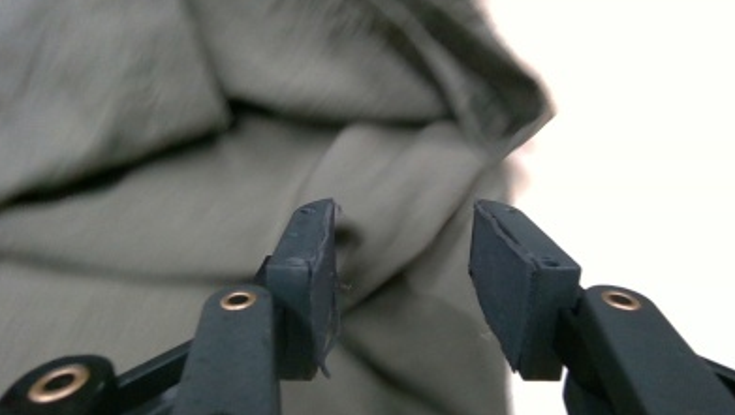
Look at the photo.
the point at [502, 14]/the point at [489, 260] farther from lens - The point at [502, 14]
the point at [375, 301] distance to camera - 17.9 centimetres
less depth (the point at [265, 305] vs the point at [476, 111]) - The point at [265, 305]
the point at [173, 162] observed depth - 22.2 centimetres
